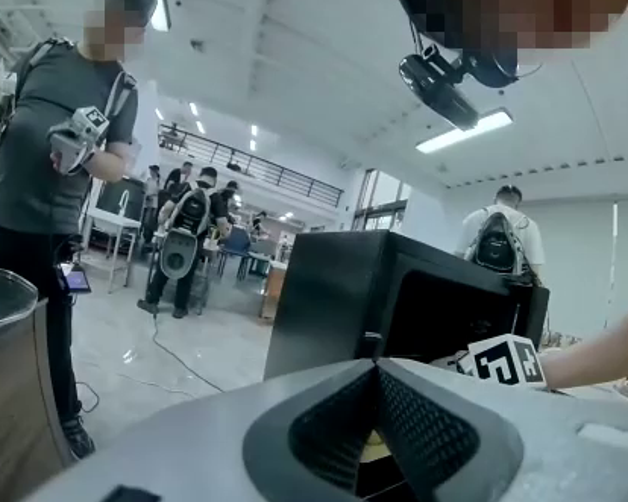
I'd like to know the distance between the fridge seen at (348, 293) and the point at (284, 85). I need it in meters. 3.263 m.
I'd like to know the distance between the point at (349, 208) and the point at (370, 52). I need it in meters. 3.803 m.
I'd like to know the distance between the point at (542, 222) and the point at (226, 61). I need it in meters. 4.835 m.
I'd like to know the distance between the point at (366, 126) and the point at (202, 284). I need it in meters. 3.124 m.
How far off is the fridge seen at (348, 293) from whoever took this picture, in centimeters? 26.6 cm.
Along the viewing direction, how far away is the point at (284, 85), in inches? 103.9 in.
